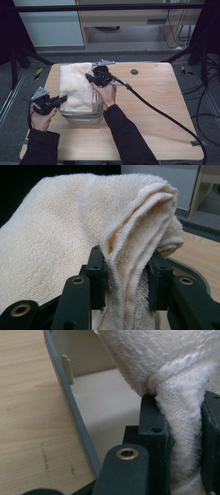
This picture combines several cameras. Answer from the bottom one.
Question: For this photo, is the spot at pixel <38, 341> or the spot at pixel <100, 407> closer to the camera?
Answer: the spot at pixel <100, 407>

Question: So how far is the spot at pixel <193, 351> from the spot at pixel <166, 436>?
Answer: around 0.03 m

Question: Quick one: depth of the spot at pixel <99, 432>?
Answer: around 0.28 m

Question: Is the spot at pixel <86, 439> nearer to the point the photo was taken from than the spot at pixel <166, 439>?
Answer: no

Question: how about the spot at pixel <193, 351>, is it farther than 0.04 m from the camera
Answer: yes

Question: Along the viewing direction, how far away is the spot at pixel <166, 436>?
Answer: around 0.08 m

